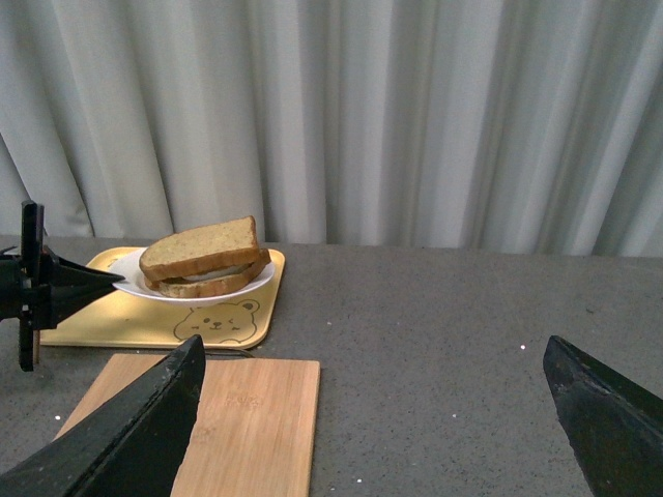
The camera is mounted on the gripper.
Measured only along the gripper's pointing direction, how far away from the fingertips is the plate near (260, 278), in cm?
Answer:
Still 36.6 centimetres.
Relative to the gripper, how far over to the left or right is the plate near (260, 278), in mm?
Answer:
For the plate near (260, 278): 101 millimetres to the left.
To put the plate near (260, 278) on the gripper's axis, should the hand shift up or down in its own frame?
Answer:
To aim directly at the plate near (260, 278), the end effector must shift, in its own frame, down.
